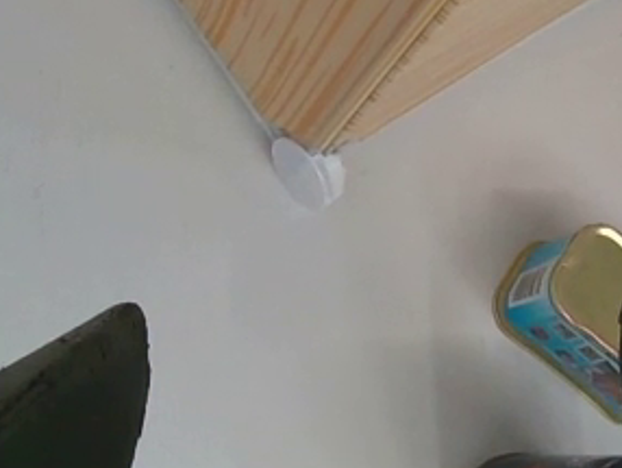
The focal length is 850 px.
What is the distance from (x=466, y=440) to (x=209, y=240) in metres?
0.146

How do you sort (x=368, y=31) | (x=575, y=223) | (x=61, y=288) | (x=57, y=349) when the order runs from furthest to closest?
1. (x=575, y=223)
2. (x=61, y=288)
3. (x=368, y=31)
4. (x=57, y=349)

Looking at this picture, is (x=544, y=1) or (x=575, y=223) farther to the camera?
(x=575, y=223)

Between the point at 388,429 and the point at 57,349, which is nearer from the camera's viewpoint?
the point at 57,349

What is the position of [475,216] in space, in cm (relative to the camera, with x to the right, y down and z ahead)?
(8.0, -0.9, 40.8)

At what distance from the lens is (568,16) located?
0.452 m

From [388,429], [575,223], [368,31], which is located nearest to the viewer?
[368,31]

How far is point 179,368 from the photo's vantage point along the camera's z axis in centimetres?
35.3

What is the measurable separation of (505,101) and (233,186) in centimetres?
15.1

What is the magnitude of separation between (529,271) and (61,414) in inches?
11.78

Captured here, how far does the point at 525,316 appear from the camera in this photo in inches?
14.94

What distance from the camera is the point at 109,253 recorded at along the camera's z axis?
14.00 inches

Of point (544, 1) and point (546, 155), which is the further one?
point (546, 155)

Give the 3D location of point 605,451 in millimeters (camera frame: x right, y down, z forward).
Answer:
(143, 105, 399)

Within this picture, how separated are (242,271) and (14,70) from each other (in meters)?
0.125

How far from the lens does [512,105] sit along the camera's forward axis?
0.428m

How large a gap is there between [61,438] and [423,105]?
0.325m

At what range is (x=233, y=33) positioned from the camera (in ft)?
1.161

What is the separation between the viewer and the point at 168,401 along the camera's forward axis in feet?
1.144

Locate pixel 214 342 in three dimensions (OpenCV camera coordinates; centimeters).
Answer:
(-4.0, 4.5, 35.9)

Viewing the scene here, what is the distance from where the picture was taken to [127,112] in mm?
371

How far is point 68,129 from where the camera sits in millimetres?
363
